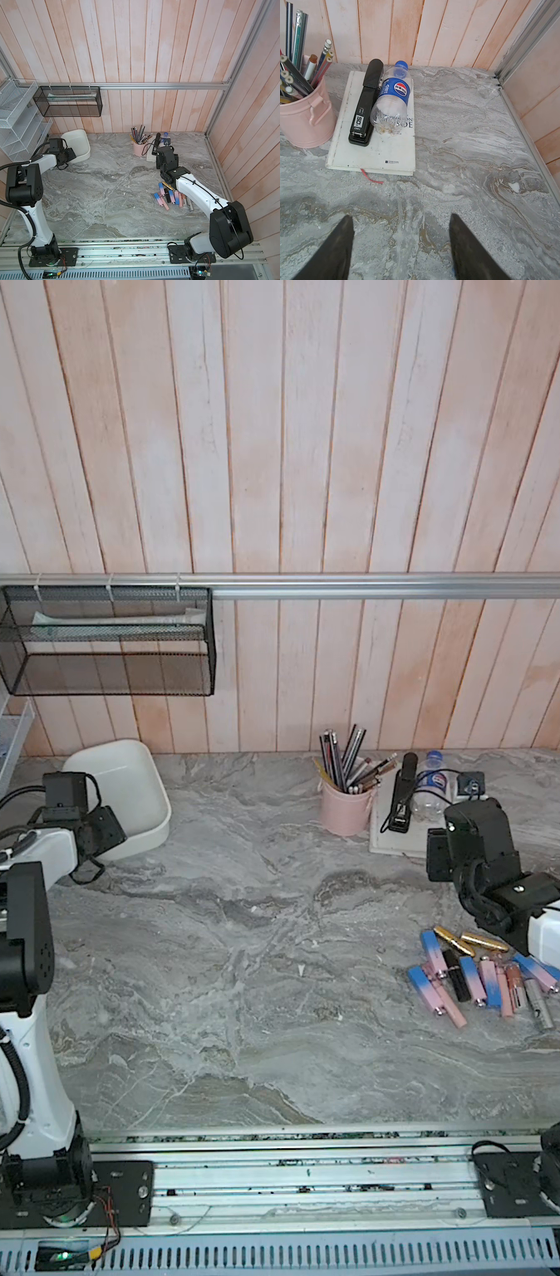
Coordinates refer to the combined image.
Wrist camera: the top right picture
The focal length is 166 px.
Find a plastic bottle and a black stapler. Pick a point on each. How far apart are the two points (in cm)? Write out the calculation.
Plastic bottle: pixel (393, 98), depth ≈ 28.8 cm
Black stapler: pixel (365, 103), depth ≈ 29.1 cm
Difference across the image ≈ 4.9 cm
Depth difference = 29.1 - 28.8 = 0.3 cm
Total distance = √(difference across the image² + depth difference²) = √(4.9² + 0.3²) = 4.9 cm
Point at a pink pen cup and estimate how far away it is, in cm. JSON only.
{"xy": [302, 121], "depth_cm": 24.7}
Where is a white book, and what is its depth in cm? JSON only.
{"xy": [380, 152], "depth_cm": 29.8}
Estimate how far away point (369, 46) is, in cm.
42.2
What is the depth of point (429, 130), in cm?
36.1
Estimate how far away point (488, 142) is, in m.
0.364
